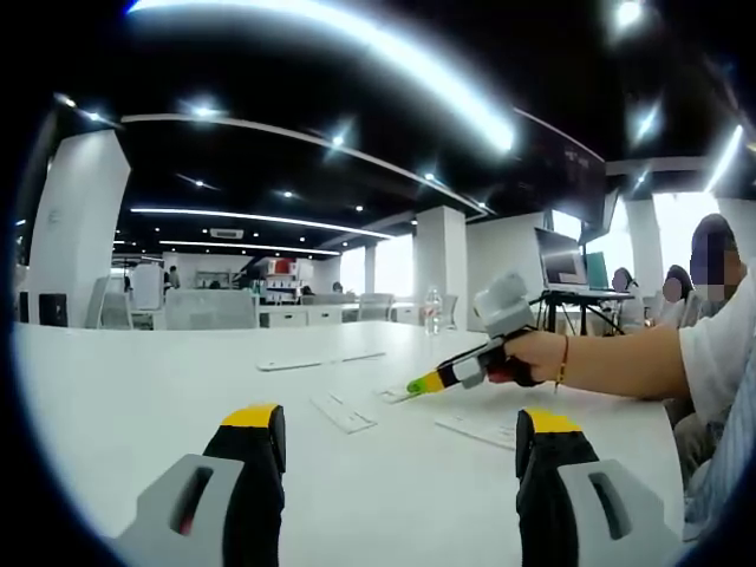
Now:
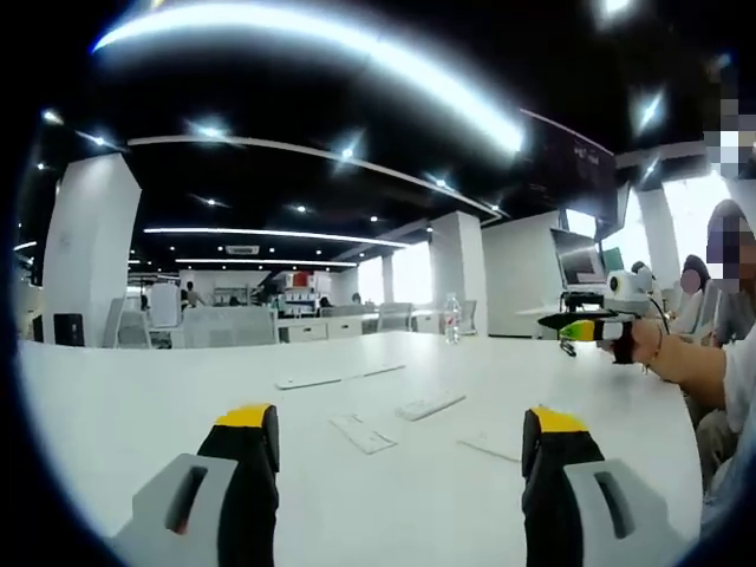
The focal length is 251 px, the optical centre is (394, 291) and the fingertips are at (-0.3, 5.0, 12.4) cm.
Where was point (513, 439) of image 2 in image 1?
[490, 422]
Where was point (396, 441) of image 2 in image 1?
[376, 421]
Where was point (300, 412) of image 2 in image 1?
[281, 392]
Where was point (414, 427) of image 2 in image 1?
[393, 409]
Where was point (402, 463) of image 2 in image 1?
[384, 444]
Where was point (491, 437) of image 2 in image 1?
[469, 420]
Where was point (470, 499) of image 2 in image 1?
[450, 478]
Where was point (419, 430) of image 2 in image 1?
[399, 412]
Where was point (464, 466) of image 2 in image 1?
[444, 447]
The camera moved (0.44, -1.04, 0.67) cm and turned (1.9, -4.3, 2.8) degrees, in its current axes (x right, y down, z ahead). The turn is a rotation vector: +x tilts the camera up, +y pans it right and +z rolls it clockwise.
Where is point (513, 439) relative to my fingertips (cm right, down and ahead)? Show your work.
In image 1: (490, 422)
Lens distortion: too large to triangulate
Depth by eye ≈ 21.0 cm
Right of the camera ≈ 12.6 cm
Down from the camera ≈ 15.8 cm
Offset = (right, down, depth) - fingertips = (12.6, 15.8, 21.0) - (-0.3, 5.0, 12.4) = (12.9, 10.8, 8.6) cm
Is that point where the fingertips would close? no
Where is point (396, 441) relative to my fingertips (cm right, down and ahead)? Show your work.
In image 1: (376, 421)
Lens distortion: too large to triangulate
Depth by eye ≈ 24.2 cm
Right of the camera ≈ 0.1 cm
Down from the camera ≈ 16.6 cm
Offset = (right, down, depth) - fingertips = (0.1, 16.6, 24.2) - (-0.3, 5.0, 12.4) = (0.4, 11.6, 11.8) cm
Is that point where the fingertips would close? no
